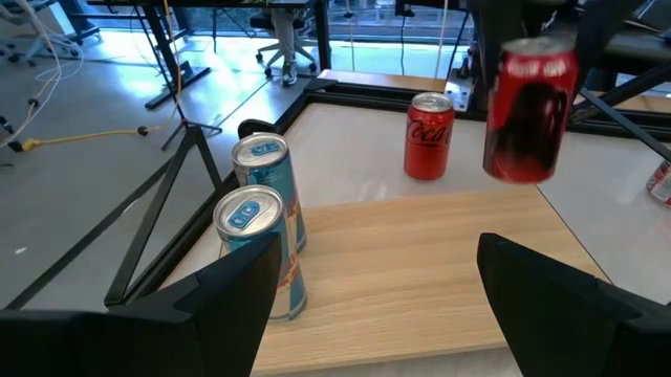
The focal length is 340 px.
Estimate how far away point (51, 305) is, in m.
1.359
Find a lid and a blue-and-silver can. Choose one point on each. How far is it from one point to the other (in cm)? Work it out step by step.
Lid: pixel (247, 214), depth: about 24.6 cm
Blue-and-silver can: pixel (262, 158), depth: about 29.7 cm
Offset across the image: about 4.5 cm
Depth offset = 29.7 - 24.6 = 5.1 cm
Distance = sqrt(offset across the image^2 + depth offset^2) = sqrt(4.5^2 + 5.1^2) = 6.8 cm
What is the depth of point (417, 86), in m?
0.754
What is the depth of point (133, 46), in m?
3.546
